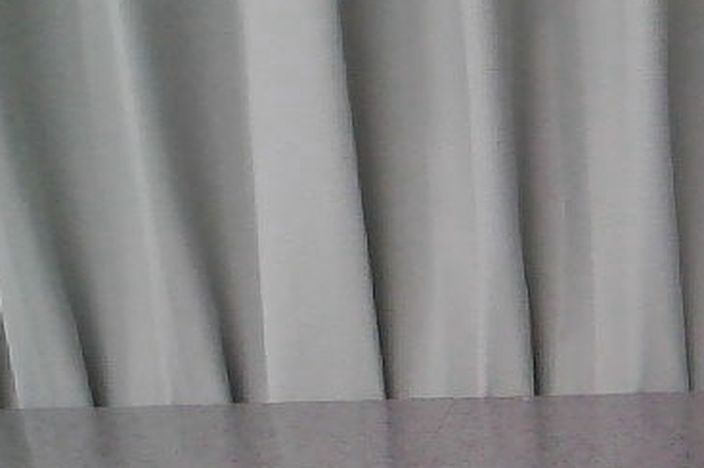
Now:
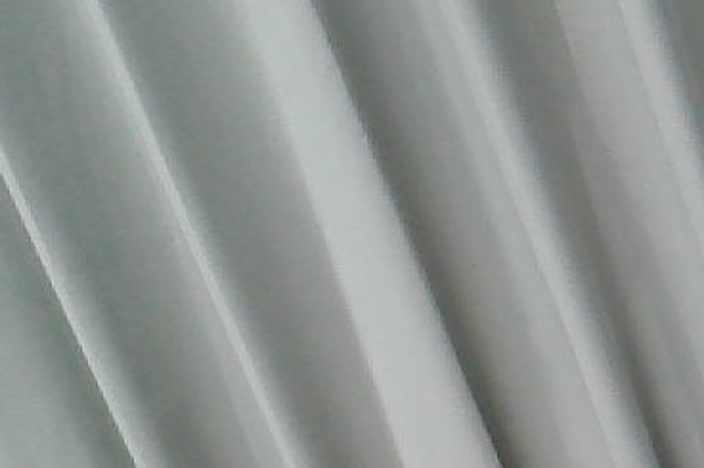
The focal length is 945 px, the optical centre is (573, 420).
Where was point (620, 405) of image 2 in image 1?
[497, 130]
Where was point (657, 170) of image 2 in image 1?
out of view
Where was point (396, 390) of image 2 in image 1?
[266, 39]
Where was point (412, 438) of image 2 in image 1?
[269, 98]
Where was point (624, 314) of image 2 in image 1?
[528, 38]
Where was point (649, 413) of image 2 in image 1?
[523, 153]
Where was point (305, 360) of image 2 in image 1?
out of view
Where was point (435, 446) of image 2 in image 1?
[291, 114]
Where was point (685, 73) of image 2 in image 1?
out of view
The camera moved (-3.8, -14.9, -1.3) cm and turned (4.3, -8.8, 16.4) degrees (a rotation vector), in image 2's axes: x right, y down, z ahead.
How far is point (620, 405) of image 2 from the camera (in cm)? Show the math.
In image 1: (497, 130)
Lens distortion: small
Without the rotation = (497, 130) rotated by (-4.3, 8.8, -16.4) degrees = (574, 219)
Parallax in y = 219 - 405 = -186 px
Pixels from centre = 219 - 420 = -201 px
Depth = (focal length * move down - pixels from centre * move ahead) / parallax = (945 * (-14.9) - (-201) * (-1.3)) / (-186) = (-14080.5 - 261.3) / (-186) = -14341.8 / (-186) = 77.1 cm
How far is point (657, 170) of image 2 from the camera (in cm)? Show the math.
In image 1: out of view, so can't triangulate
Estimated depth ≈ 73.2 cm
